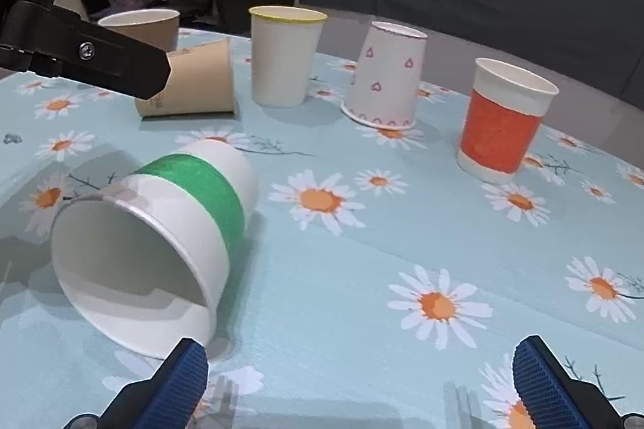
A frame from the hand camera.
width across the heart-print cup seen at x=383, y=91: 5.9 cm.
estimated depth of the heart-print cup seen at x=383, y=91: 34.9 cm.
